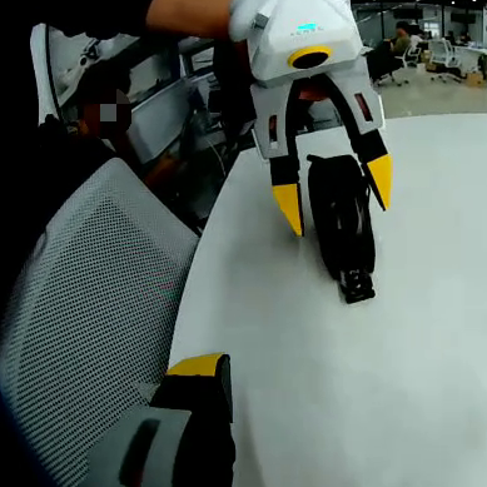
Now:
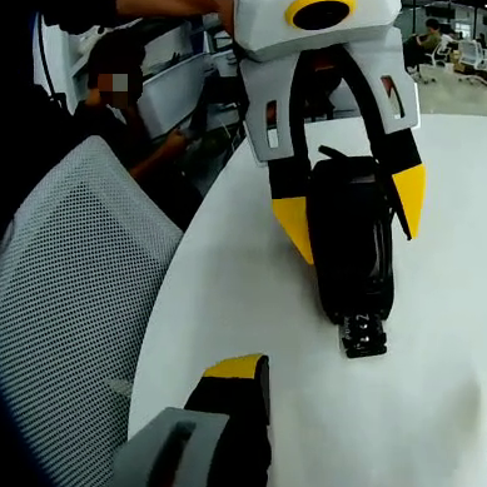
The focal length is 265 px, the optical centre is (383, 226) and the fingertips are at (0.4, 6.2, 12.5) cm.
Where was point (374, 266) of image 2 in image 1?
[358, 227]
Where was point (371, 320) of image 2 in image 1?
[361, 273]
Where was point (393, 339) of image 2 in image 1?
[380, 287]
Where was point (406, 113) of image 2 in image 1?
[373, 118]
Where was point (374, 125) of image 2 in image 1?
[352, 129]
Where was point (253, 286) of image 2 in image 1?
[266, 265]
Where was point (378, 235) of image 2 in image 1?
[361, 206]
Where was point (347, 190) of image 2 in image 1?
[336, 171]
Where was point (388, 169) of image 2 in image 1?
[364, 159]
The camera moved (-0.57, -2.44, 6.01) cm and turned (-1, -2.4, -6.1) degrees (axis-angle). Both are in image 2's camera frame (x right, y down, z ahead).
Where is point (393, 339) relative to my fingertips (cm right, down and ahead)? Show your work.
Match in image 1: (380, 287)
Lens distortion: too large to triangulate
Estimated depth ≈ 15.8 cm
Right of the camera ≈ 0.6 cm
Down from the camera ≈ 7.2 cm
From the fingertips = (right, down, depth) − fingertips = (0.6, 7.2, 15.8) − (0.4, 6.2, 12.5) = (0.2, 1.0, 3.3) cm
Between the fingers? no
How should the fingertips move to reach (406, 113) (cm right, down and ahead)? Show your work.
Match in image 1: (373, 118)
Lens distortion: too large to triangulate
Estimated depth ≈ 14.0 cm
Right of the camera ≈ 1.3 cm
Down from the camera ≈ -6.4 cm
From the fingertips = (right, down, depth) − fingertips = (1.3, -6.4, 14.0) − (0.4, 6.2, 12.5) = (0.9, -12.6, 1.5) cm
Between the fingers? no
